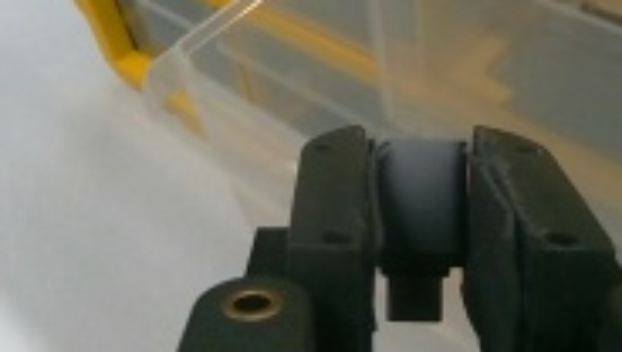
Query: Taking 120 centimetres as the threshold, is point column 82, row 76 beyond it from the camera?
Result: nope
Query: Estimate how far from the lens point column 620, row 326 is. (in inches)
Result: approx. 2.7 inches
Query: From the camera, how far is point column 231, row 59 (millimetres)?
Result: approx. 189 millimetres
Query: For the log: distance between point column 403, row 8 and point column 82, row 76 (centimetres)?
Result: approx. 34.7 centimetres
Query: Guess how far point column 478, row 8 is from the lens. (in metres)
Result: approx. 0.186 metres
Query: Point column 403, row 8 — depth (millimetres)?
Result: approx. 207 millimetres
